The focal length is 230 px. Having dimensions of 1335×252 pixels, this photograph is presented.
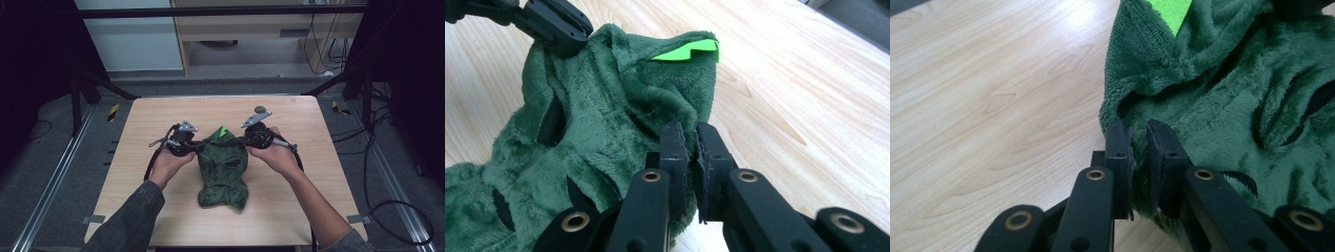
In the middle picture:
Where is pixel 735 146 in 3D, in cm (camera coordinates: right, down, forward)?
(6.6, 2.0, 22.0)

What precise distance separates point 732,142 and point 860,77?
0.182m

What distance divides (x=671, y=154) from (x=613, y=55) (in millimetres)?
94

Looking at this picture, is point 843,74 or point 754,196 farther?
point 843,74

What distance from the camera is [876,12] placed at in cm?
123.5

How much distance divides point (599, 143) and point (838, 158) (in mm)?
221

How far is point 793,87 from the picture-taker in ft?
0.837

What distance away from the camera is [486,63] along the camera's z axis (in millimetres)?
266

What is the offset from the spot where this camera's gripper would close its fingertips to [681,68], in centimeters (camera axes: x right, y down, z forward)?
(-0.1, -3.7, 1.1)

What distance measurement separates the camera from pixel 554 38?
0.477 feet

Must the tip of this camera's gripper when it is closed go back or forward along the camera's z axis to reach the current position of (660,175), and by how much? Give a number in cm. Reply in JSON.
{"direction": "back", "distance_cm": 4.2}

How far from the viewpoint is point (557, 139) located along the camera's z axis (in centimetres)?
15.8

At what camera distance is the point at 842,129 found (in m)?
0.231

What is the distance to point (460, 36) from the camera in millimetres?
287

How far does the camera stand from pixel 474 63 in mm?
266

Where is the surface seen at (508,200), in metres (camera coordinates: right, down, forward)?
(-0.108, 0.051, 0.154)

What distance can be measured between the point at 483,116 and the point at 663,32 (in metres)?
0.223

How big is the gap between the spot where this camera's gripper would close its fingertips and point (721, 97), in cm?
14.9

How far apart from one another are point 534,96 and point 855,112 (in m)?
0.305

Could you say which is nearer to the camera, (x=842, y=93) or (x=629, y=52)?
(x=629, y=52)

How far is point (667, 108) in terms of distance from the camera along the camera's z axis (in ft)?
0.361

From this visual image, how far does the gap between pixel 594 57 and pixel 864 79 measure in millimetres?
299

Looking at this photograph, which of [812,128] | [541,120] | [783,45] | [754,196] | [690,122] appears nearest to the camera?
[754,196]

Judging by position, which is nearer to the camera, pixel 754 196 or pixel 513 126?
pixel 754 196

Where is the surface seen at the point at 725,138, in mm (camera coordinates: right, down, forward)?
(58, 12, 224)

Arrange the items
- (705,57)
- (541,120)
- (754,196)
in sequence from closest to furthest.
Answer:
(754,196) < (705,57) < (541,120)

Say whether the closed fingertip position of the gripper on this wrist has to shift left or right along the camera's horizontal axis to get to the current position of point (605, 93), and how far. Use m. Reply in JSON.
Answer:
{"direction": "left", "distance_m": 0.046}
